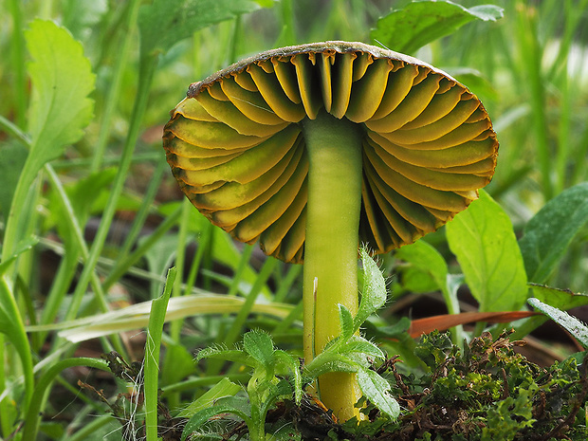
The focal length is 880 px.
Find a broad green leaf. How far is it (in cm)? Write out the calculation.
Location: (57, 91)
Edge pixels: (55, 157), (57, 27)
Apparent size = √((57 − 55)² + (157 − 27)²) = 130 px
Real size ≈ 1.7 cm
Distance = focal length × real size ÷ apparent size = 880 × 1.7 ÷ 130 = 11.5 cm
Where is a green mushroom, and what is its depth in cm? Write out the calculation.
Location: (331, 164)
Edge pixels: (172, 167), (493, 164)
Apparent size = √((493 − 172)² + (167 − 164)²) = 321 px
Real size ≈ 3.7 cm
Distance = focal length × real size ÷ apparent size = 880 × 3.7 ÷ 321 = 10.1 cm
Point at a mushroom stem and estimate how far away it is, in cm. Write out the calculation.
Location: (331, 244)
Edge pixels: (331, 116), (334, 412)
Apparent size = √((334 − 331)² + (412 − 116)²) = 296 px
Real size ≈ 3.4 cm
Distance = focal length × real size ÷ apparent size = 880 × 3.4 ÷ 296 = 10.1 cm
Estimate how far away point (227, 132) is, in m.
0.101
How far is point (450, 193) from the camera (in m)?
0.107
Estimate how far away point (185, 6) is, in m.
0.123
